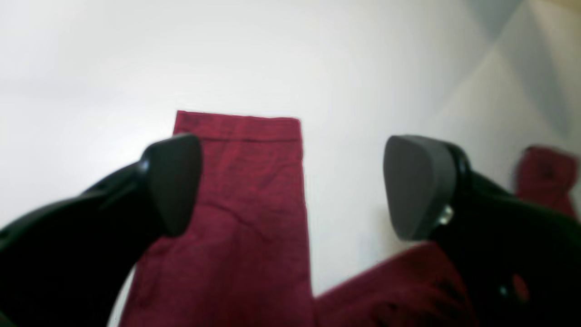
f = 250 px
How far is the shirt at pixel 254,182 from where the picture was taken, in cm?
18.9 cm
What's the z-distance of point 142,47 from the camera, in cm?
19.5 cm
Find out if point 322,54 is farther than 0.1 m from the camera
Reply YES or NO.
YES
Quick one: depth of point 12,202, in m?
0.153 m
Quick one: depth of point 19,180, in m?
0.156 m
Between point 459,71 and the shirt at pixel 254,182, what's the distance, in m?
0.256 m
